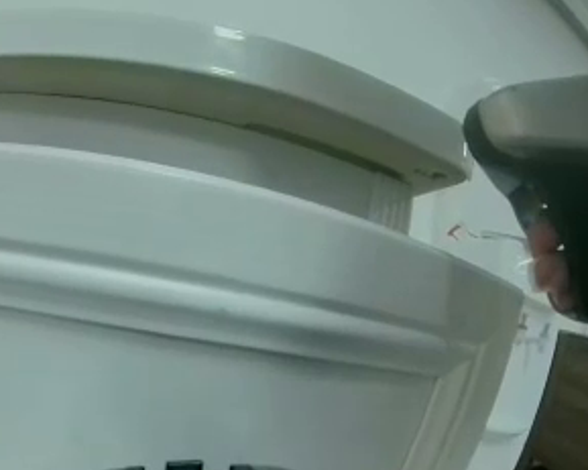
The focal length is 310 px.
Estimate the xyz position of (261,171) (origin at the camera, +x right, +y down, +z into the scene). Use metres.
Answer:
(-0.026, -0.054, 0.268)

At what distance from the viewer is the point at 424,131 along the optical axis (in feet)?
0.894

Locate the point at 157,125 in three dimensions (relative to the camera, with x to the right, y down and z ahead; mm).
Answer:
(-105, -95, 237)

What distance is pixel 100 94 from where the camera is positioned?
0.216 metres

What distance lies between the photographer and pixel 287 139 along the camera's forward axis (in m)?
0.279

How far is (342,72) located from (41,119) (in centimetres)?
24.2

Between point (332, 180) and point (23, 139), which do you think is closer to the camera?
point (23, 139)

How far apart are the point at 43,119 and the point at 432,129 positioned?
1.058 feet

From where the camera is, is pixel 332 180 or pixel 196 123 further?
pixel 332 180

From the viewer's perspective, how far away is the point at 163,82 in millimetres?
210

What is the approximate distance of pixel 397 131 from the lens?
0.853 feet

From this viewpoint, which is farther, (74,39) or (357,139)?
(357,139)

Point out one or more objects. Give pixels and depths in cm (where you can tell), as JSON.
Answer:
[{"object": "white cabinet", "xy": [139, 76], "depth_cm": 20.1}, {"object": "wide panel", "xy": [200, 340]}]

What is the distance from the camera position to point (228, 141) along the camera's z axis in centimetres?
25.9

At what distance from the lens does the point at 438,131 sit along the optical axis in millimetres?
280

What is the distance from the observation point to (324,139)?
27.8 cm

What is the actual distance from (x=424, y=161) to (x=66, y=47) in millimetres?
294

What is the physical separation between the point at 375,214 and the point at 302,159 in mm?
86
